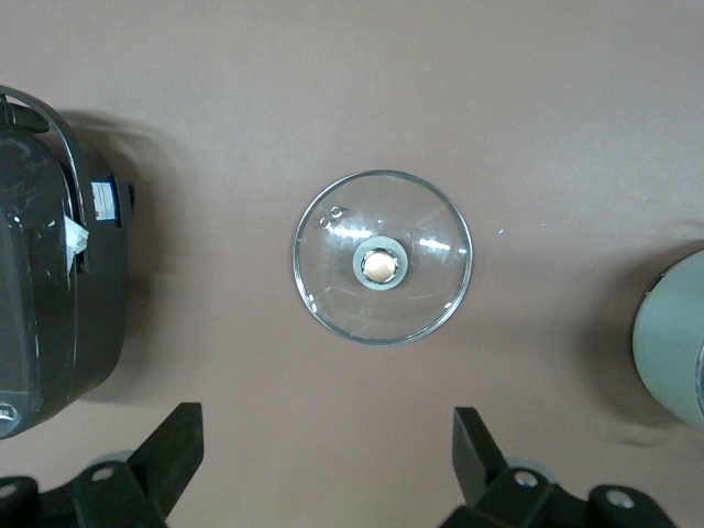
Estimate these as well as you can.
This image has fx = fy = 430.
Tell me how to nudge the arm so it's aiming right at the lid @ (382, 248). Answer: 4.3 cm to the right; 5.5 cm up
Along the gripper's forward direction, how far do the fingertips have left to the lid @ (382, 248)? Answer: 37.9 cm
